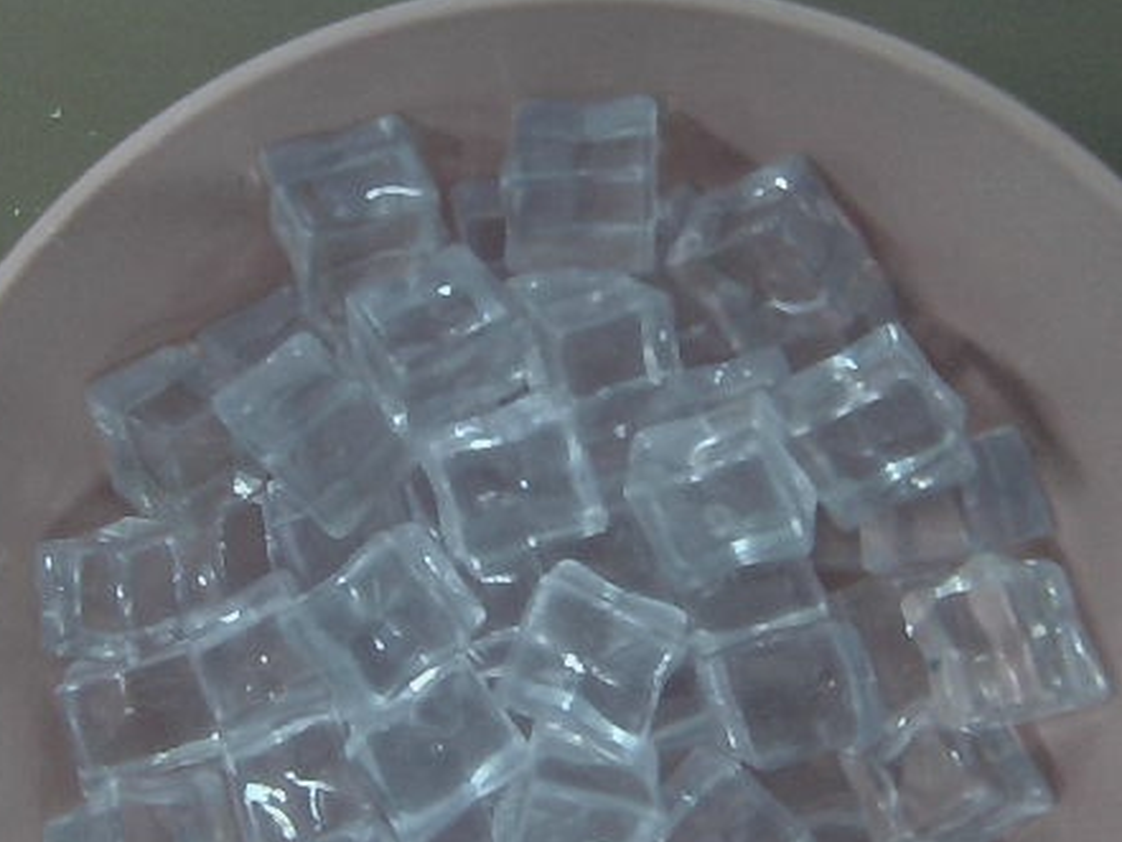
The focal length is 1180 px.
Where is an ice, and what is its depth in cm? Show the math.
Pixel: (583, 158)
Endpoints: (580, 103), (580, 265)
Span in pixels = 265 - 103 = 162 px
Real span ≈ 2.5 cm
Depth = focal length · real span / span in pixels = 1180 · 2.5 / 162 = 18.2 cm
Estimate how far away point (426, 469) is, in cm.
19.0
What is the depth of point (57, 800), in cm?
19.3
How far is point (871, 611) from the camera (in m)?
0.197
